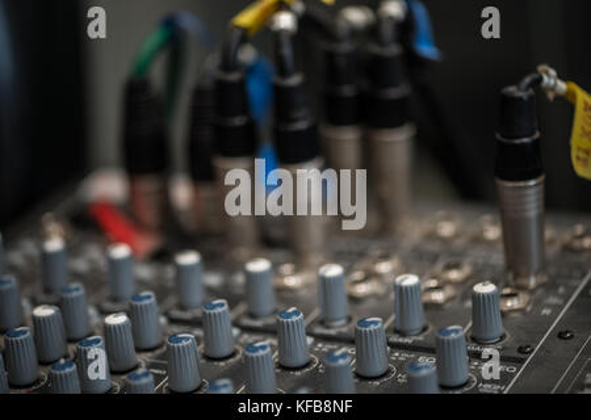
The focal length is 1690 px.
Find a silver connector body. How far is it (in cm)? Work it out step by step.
Position in the image: (523, 230)
Edge pixels: (519, 181), (527, 289)
Size in pixels = √((527 − 519)² + (289 − 181)²) = 108 px
Real size ≈ 3.7 cm
Distance = focal length × real size / size in pixels = 1690 × 3.7 / 108 = 57.9 cm
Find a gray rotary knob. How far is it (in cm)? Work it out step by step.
Position in the image: (332, 295)
Edge pixels: (328, 264), (336, 326)
Size in pixels = √((336 − 328)² + (326 − 264)²) = 63 px
Real size ≈ 2.1 cm
Distance = focal length × real size / size in pixels = 1690 × 2.1 / 63 = 56.3 cm
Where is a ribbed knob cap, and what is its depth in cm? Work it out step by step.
Position in the image: (292, 339)
Edge pixels: (289, 309), (294, 366)
Size in pixels = √((294 − 289)² + (366 − 309)²) = 57 px
Real size ≈ 1.9 cm
Distance = focal length × real size / size in pixels = 1690 × 1.9 / 57 = 56.3 cm
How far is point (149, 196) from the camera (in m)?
0.68
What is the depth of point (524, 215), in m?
0.58
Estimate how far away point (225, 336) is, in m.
0.56
